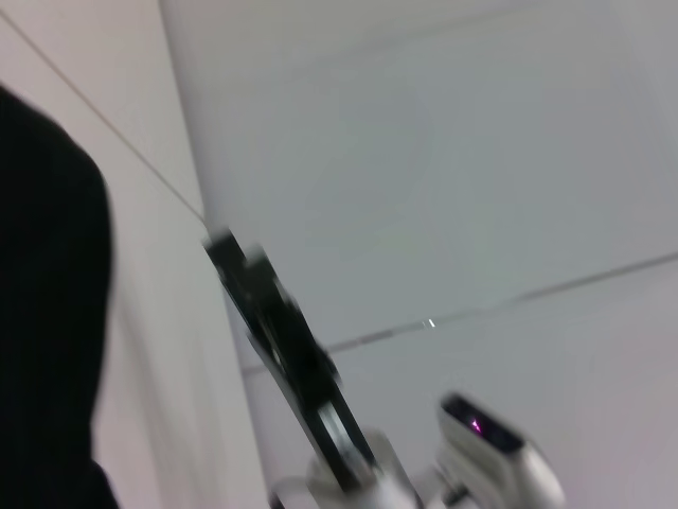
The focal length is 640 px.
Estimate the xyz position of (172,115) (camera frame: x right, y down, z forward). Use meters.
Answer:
(-0.184, -0.165, 0.750)

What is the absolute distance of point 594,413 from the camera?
0.696 metres

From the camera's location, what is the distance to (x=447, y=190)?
74.9 cm

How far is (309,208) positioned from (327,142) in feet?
0.273

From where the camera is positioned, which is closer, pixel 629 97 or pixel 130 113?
pixel 130 113

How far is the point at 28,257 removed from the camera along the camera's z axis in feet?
1.065

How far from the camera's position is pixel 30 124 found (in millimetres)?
367

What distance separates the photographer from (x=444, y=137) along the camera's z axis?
759 mm

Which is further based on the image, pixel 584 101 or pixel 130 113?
pixel 584 101

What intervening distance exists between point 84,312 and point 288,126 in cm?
46.2

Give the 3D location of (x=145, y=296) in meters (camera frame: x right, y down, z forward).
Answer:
(-0.144, 0.030, 0.501)

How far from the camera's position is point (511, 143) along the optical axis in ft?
2.460

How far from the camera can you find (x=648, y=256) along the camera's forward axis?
2.351ft

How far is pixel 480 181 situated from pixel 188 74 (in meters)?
0.382

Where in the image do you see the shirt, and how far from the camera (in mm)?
[48, 319], 329 mm

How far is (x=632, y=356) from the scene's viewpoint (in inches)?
27.63

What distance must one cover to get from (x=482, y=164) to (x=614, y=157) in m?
0.146
